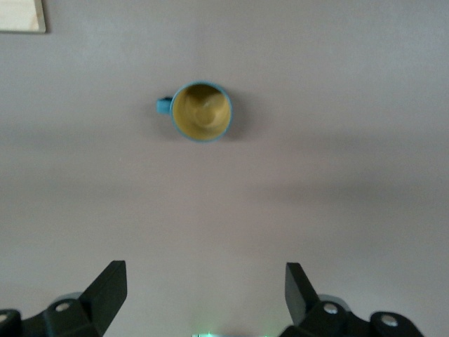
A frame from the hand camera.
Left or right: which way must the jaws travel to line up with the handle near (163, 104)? left
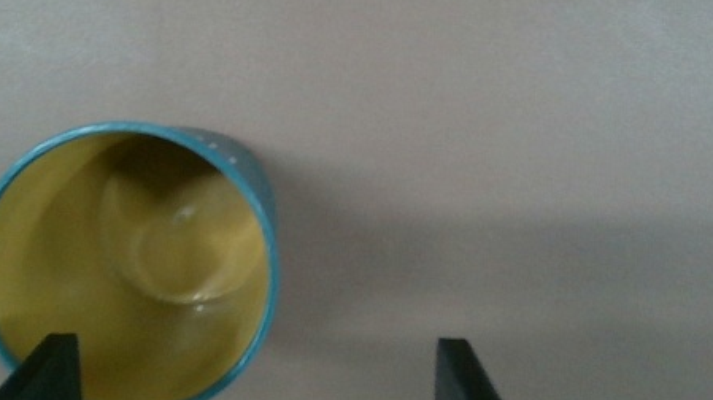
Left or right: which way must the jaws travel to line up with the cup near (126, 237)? left
